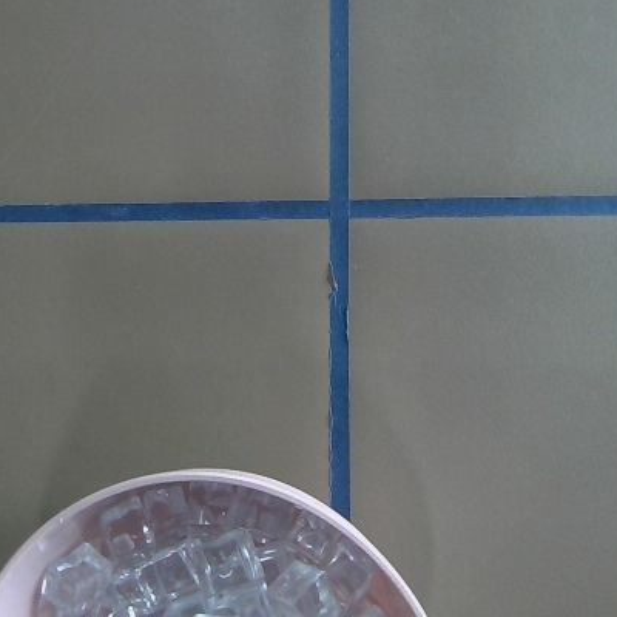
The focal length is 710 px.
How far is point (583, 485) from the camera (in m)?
0.360
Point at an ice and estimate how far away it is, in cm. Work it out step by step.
Location: (301, 593)
Opposite edges: (270, 588), (330, 588)
Apparent span = 330 − 270 = 60 px
Real span ≈ 2.6 cm
Depth = focal length × real span / apparent span = 710 × 2.6 / 60 = 30.8 cm
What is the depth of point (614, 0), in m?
0.373
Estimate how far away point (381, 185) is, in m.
0.382
